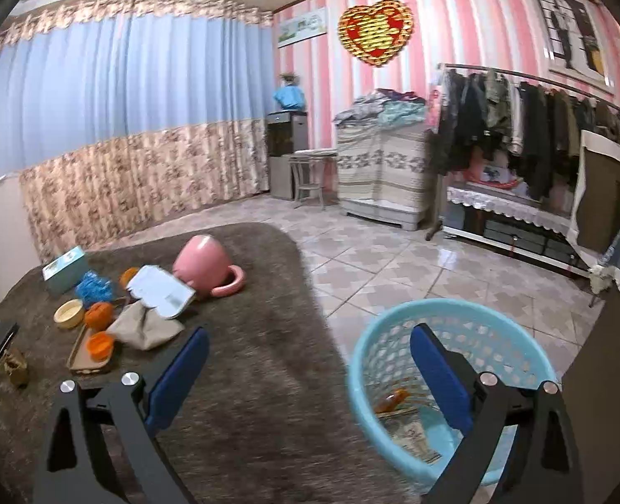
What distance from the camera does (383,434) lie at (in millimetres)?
153

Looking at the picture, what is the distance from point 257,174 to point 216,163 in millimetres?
554

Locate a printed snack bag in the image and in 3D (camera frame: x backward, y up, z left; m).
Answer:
[411,434], at (-0.286, -0.270, -0.151)

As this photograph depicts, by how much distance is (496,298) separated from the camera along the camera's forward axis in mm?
1065

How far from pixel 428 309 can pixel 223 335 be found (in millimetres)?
261

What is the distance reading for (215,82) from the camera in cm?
218.5

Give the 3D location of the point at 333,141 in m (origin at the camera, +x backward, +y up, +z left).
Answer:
(-2.586, 1.196, -0.255)

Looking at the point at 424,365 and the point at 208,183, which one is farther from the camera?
the point at 208,183

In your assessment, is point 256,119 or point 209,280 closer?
point 209,280

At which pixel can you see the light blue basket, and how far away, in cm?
[390,345], 30.9 cm

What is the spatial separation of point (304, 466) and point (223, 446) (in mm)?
64

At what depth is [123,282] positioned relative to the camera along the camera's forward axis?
12.86 inches

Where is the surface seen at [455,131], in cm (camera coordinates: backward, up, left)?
(-133.3, 77.8, -94.5)

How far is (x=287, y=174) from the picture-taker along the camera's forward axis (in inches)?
108.45

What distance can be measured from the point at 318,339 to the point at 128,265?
1.277 feet

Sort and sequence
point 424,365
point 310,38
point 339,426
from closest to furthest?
point 424,365, point 339,426, point 310,38

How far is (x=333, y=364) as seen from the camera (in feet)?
0.785

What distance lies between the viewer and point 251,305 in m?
0.311

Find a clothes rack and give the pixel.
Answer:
[535,116]

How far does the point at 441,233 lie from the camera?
1860 millimetres

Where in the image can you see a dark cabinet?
(610,395)

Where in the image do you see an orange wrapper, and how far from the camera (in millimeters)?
[392, 399], 351 millimeters
